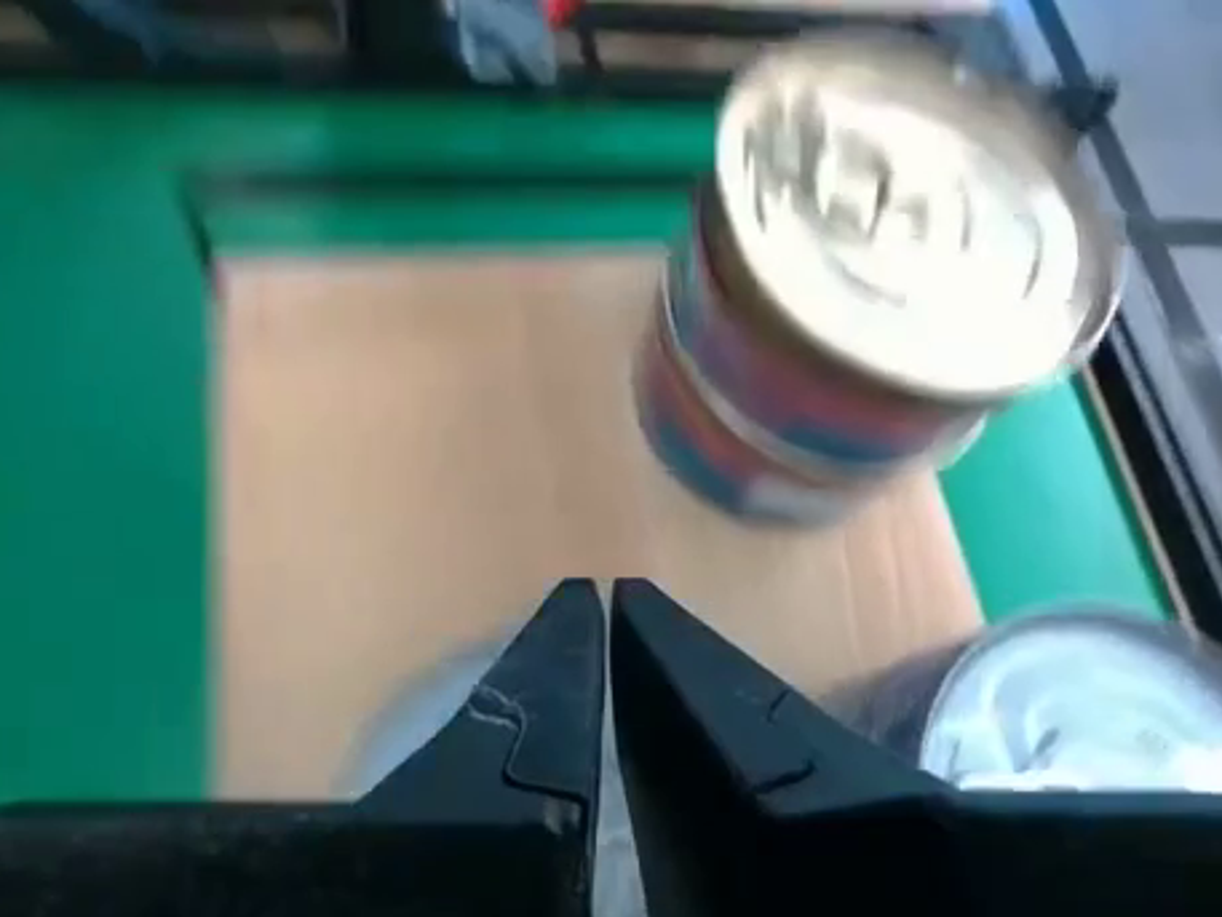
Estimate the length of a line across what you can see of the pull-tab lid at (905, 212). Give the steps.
Physical span ~ 8.7 cm
Edges: (722, 121), (1105, 312)
Span in the image = sqrt((1105 - 722)**2 + (312 - 121)**2) = 428 px
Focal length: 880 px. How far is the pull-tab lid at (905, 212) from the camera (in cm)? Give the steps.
Depth = focal length * physical span / span in the image = 880 * 8.7 / 428 = 17.9 cm
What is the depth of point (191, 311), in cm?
41.0
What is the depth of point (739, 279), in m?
0.169
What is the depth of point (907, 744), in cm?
16.4
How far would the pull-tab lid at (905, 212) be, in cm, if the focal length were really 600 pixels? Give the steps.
Depth = focal length * physical span / span in the image = 600 * 8.7 / 428 = 12.2 cm
